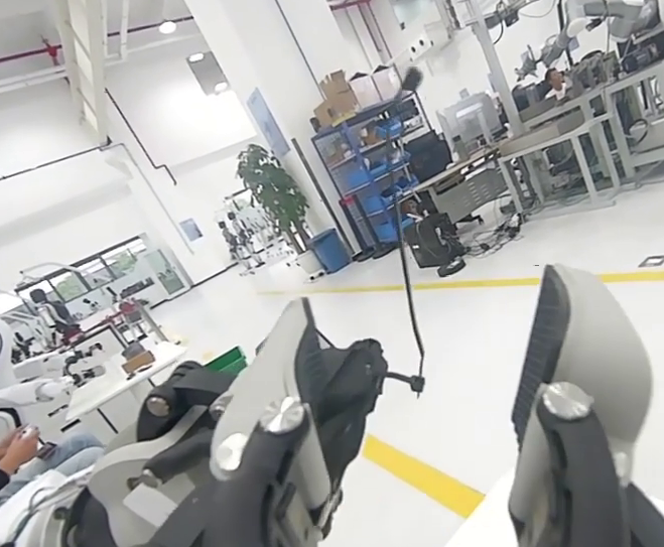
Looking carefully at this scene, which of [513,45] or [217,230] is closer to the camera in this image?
[513,45]

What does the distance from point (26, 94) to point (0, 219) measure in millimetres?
1969

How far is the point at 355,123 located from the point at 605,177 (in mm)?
2752

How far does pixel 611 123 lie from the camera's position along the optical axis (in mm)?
3273

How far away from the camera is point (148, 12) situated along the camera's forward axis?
293.94 inches

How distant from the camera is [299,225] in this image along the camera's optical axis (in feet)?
19.54

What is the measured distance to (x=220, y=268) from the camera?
779.0 centimetres

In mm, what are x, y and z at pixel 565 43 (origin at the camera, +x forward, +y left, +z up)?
(3157, -1753, 1709)

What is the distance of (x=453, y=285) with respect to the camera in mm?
3340

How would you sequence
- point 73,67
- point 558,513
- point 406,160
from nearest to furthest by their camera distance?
point 558,513 → point 406,160 → point 73,67

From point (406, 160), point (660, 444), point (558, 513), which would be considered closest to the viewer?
point (558, 513)

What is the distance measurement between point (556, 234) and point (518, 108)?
1585mm

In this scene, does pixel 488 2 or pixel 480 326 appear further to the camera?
pixel 488 2

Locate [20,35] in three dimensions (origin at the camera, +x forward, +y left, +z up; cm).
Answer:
(758.6, 426.1, 333.5)

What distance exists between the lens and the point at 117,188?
7904 mm

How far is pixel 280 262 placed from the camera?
701.6 centimetres

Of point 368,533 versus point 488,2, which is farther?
point 488,2

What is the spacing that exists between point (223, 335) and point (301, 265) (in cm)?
144.3

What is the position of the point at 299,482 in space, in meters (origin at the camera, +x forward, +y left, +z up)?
(0.085, 0.005, -0.040)

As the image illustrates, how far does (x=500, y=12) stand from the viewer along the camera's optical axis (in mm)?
3982

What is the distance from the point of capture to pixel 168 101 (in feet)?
25.47

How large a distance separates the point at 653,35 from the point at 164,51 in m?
6.94

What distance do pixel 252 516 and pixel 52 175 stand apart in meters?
8.70
